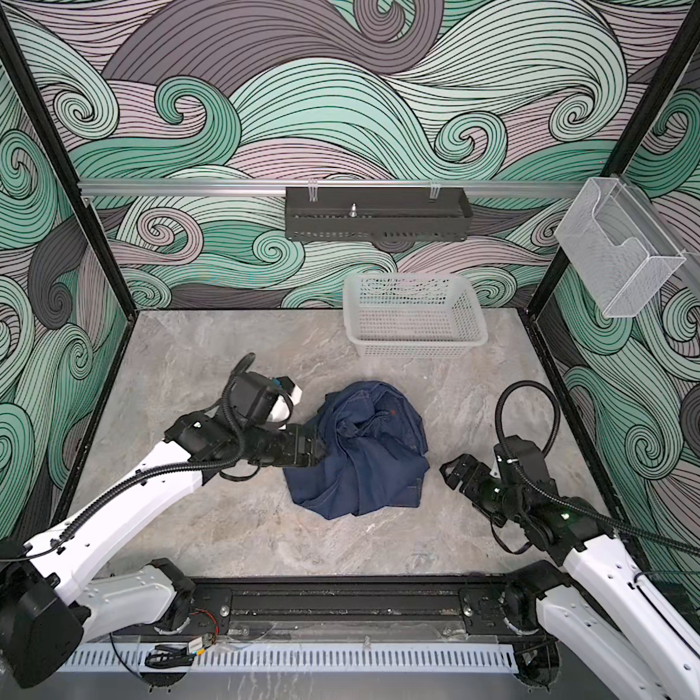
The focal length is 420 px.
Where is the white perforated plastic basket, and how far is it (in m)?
(387, 314), 1.239 m
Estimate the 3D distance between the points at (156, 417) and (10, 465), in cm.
29.9
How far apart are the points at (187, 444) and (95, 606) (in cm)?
20.3
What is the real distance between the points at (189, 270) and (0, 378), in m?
0.536
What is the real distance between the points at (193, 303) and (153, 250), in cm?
20.2
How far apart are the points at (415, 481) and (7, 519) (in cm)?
77.7
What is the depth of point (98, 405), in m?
1.095
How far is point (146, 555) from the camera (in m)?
0.795
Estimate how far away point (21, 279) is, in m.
0.828
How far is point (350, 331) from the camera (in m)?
1.072
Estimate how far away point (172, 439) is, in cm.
52.5
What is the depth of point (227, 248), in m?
1.135
